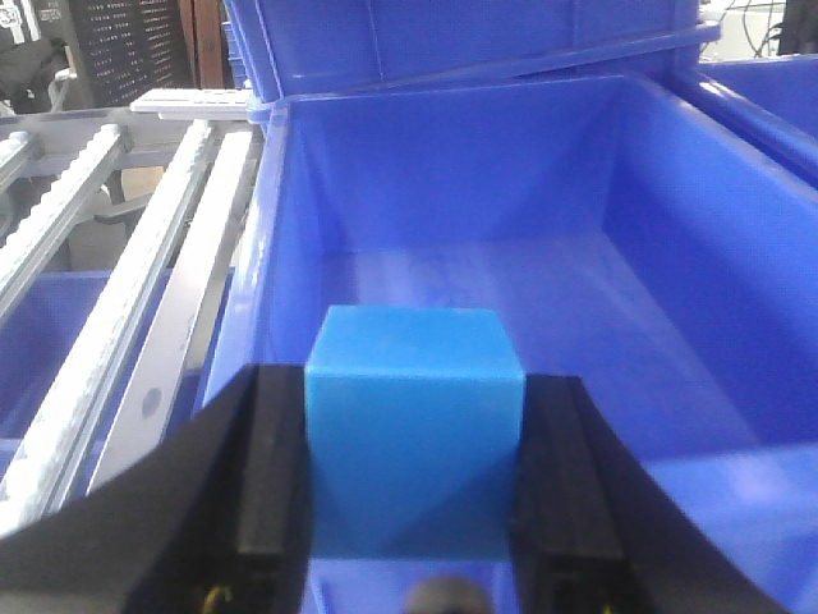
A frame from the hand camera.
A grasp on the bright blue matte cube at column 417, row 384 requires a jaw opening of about 0.034 metres.
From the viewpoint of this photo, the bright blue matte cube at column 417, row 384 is 0.097 metres away.
